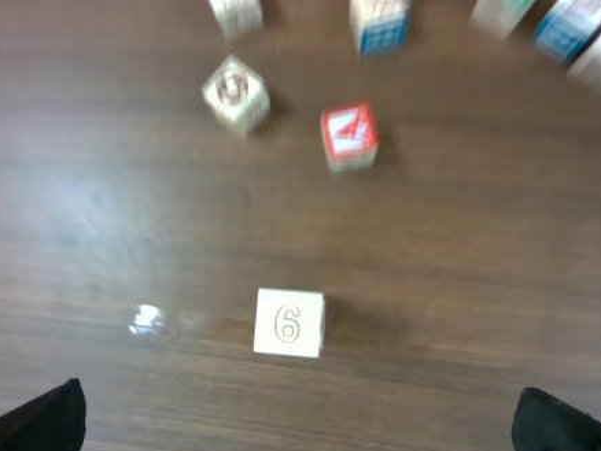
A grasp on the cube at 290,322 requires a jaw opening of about 3.1 centimetres.
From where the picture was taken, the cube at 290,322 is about 20.4 centimetres away.
